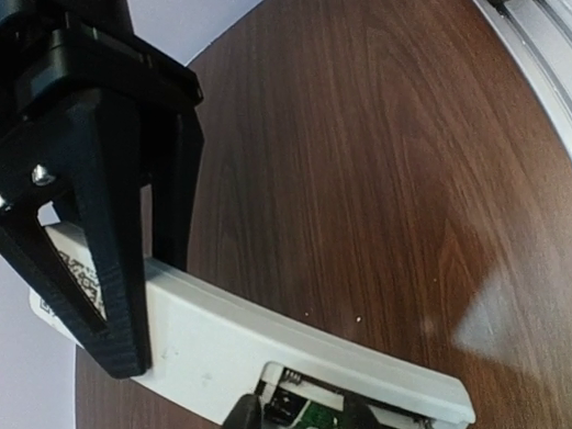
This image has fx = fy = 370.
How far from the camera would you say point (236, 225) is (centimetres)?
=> about 33.6 cm
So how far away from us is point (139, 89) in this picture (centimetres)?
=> about 9.5 cm
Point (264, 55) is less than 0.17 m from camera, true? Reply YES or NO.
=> NO
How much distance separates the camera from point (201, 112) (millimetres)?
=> about 458 mm
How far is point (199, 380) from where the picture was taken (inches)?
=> about 3.8 in
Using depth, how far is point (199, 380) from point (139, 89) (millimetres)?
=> about 84 mm
